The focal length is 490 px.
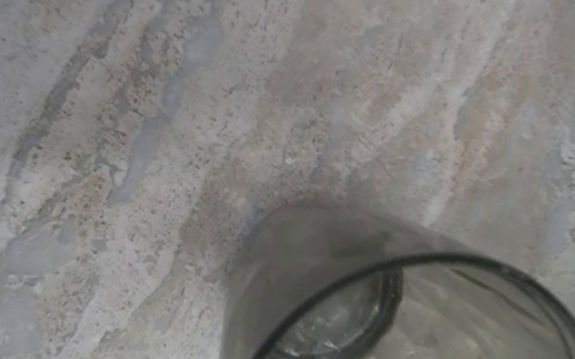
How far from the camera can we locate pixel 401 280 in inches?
6.81

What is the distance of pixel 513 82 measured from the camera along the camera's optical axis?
0.551 ft

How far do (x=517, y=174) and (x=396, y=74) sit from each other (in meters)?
0.05

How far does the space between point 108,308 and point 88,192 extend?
36 mm

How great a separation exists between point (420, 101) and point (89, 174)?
0.352ft

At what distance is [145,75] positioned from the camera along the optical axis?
0.14m

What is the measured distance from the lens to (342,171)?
0.534 ft

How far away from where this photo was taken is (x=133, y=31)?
142 millimetres

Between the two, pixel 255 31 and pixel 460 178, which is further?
pixel 460 178

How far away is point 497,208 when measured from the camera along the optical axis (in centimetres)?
17.6

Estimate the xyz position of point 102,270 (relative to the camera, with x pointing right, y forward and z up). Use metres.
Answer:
(-0.059, 0.154, -0.027)

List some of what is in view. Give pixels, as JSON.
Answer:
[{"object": "smoky grey glass", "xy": [314, 237]}]

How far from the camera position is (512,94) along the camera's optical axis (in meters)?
0.17

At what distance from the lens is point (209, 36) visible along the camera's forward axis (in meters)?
0.15

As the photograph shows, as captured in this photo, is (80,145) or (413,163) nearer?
(80,145)

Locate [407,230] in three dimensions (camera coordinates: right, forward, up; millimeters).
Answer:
(39, 170, -16)

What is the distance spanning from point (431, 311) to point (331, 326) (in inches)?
1.42
